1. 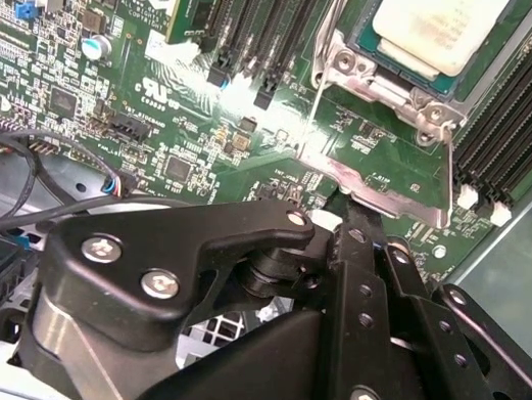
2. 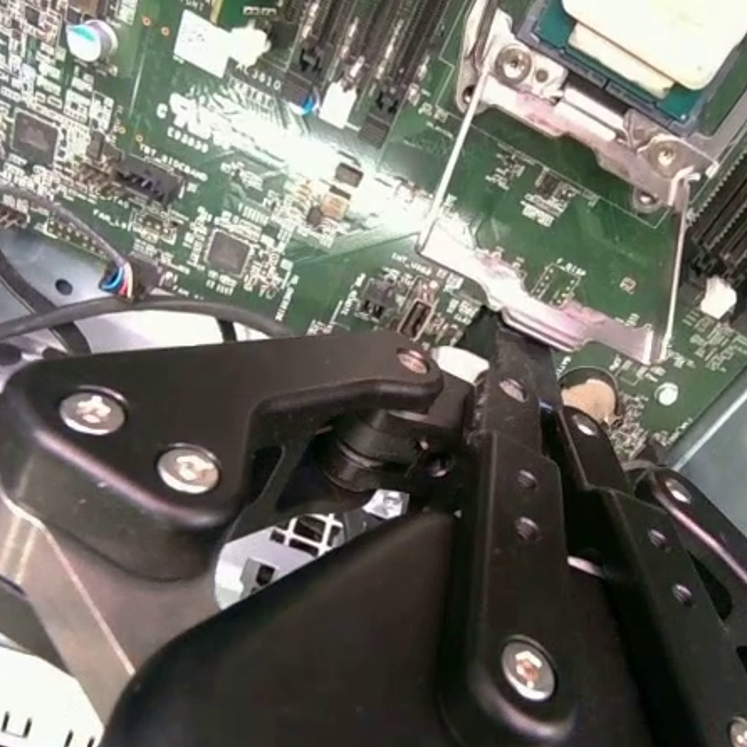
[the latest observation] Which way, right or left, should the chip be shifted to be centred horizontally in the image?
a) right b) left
a)

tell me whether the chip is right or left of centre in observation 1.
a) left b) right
a)

